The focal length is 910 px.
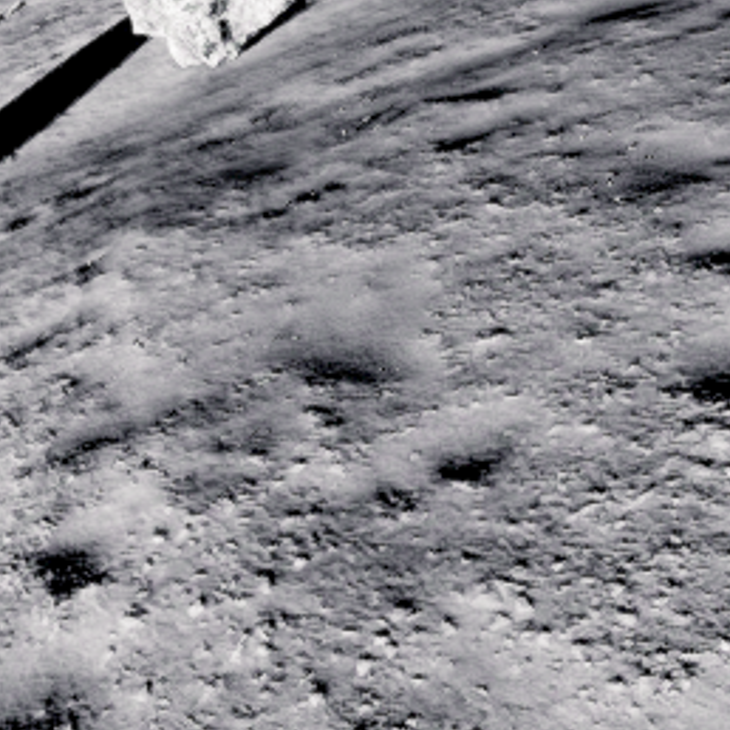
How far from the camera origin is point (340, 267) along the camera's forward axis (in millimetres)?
6670

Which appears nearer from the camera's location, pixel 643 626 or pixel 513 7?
pixel 643 626

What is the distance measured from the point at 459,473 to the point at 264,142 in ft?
22.2

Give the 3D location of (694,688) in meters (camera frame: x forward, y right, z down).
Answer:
(3.19, 1.16, 1.14)

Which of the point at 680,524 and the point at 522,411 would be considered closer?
the point at 680,524

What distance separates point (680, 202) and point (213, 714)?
416cm

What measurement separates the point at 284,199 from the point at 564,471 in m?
4.66

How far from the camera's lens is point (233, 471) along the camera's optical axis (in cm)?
511

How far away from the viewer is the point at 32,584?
5.08m

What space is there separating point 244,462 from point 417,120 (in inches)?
184

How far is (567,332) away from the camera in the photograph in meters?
5.09

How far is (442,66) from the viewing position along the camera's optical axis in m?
10.3

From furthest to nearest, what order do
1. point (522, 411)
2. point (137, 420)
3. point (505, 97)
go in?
point (505, 97) > point (137, 420) > point (522, 411)

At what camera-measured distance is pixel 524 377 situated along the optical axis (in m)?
4.89

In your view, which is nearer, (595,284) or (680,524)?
(680,524)

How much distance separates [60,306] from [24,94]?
2040 cm

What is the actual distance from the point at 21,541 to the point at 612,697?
3.72 meters

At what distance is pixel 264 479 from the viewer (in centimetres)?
495

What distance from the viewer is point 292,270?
6902 mm

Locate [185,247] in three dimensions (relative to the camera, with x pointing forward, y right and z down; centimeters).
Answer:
(799, -159, -103)

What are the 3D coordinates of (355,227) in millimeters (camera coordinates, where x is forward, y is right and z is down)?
(7132, -79, -1076)

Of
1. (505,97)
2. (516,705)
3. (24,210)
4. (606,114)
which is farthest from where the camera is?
(24,210)

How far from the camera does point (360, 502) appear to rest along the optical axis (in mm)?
4536
